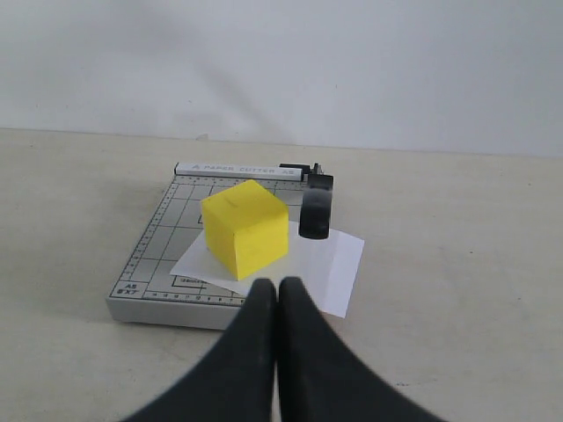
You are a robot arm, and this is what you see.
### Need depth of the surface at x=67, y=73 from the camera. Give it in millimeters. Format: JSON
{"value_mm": 685}

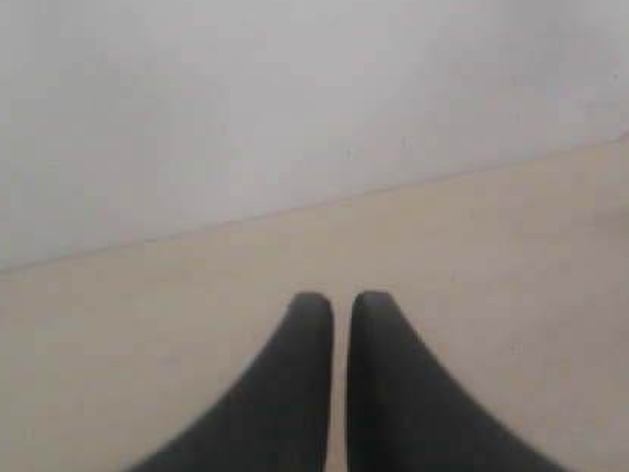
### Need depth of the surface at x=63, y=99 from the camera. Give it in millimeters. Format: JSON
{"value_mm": 630}

